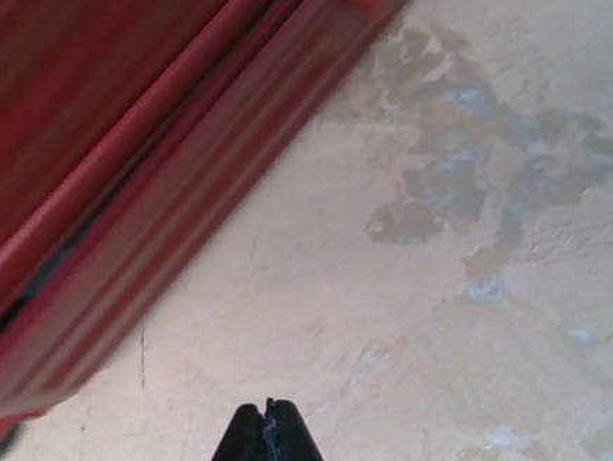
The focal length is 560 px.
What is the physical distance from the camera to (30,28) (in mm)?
125

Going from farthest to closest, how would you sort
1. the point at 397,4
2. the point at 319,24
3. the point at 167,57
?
the point at 397,4 > the point at 319,24 > the point at 167,57

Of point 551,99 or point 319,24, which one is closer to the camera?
point 319,24

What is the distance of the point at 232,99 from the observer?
0.199m

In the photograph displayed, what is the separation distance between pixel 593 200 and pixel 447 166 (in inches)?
2.81

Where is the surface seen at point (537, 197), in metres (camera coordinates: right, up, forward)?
(0.115, 0.016, 0.287)

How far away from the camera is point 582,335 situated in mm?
270

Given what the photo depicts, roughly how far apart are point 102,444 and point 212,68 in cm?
21.6

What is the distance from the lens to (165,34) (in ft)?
0.518

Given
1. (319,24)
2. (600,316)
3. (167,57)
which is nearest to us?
(167,57)

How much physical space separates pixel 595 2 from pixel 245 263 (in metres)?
0.231

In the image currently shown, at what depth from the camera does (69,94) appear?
0.144 metres

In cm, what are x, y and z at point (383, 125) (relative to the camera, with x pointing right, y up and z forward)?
(4.1, 5.7, 30.7)

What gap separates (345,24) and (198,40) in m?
0.105

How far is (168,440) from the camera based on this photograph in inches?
11.24

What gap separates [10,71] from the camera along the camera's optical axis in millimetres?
127

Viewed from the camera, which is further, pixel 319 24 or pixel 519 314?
pixel 519 314

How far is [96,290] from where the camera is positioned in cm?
21.1

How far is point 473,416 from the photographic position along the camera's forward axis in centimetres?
26.9

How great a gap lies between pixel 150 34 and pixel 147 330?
0.189 m

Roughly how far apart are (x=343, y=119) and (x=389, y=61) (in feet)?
0.136

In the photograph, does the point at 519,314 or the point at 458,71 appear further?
the point at 458,71

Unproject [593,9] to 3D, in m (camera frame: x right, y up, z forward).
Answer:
(0.150, 0.116, 0.305)
